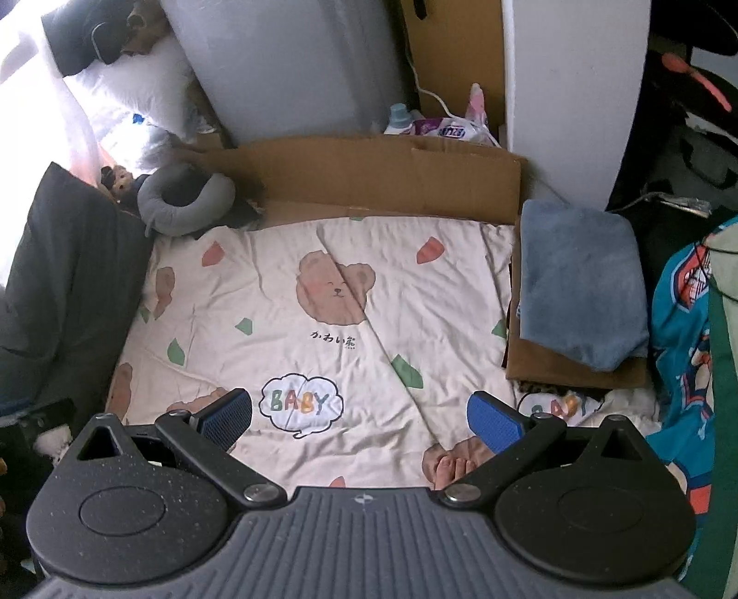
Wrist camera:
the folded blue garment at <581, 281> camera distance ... 502 millimetres
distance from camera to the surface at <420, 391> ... 621 millimetres
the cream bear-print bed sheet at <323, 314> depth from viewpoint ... 749 millimetres
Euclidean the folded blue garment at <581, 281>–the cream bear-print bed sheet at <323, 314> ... 526 millimetres
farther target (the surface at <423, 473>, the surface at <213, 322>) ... the surface at <213, 322>
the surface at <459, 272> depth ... 723 millimetres
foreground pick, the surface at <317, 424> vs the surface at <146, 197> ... the surface at <317, 424>
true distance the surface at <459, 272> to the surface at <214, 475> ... 712 millimetres
